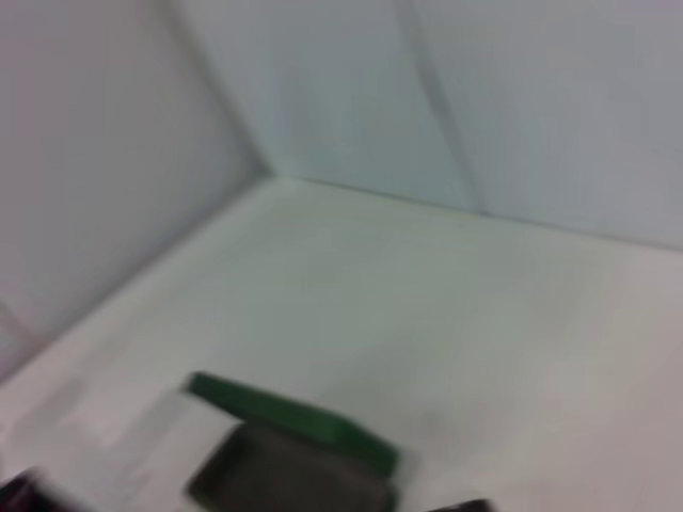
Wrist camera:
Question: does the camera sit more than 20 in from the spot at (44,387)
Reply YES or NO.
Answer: YES.

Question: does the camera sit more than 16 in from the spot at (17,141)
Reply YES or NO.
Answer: YES.

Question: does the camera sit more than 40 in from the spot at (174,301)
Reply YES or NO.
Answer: NO.

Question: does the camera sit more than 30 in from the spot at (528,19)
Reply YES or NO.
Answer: NO.

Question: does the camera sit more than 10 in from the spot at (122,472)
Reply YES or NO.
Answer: YES.

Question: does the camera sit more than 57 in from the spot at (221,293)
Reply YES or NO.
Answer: NO.

